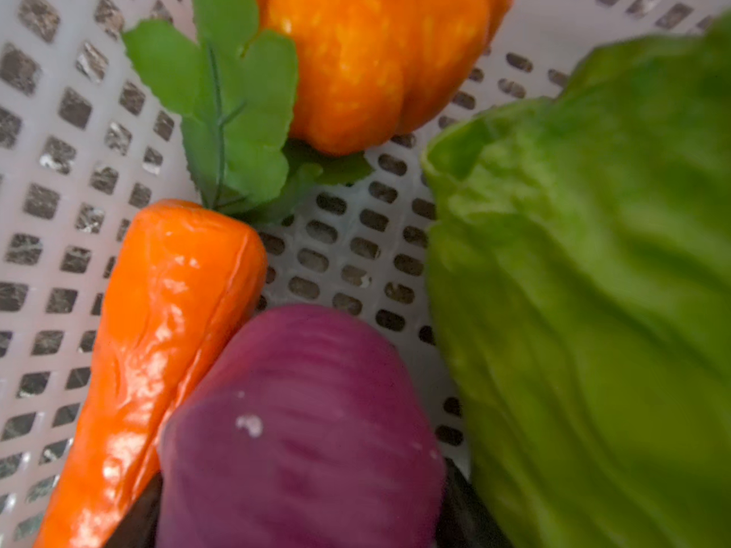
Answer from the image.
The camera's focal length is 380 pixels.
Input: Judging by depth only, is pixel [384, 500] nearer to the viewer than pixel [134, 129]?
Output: yes
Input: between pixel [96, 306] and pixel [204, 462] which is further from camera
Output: pixel [96, 306]
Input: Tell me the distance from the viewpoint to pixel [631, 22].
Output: around 13.9 centimetres
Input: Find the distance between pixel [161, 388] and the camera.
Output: around 8.7 centimetres
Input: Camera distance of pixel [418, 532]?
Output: around 6.9 centimetres
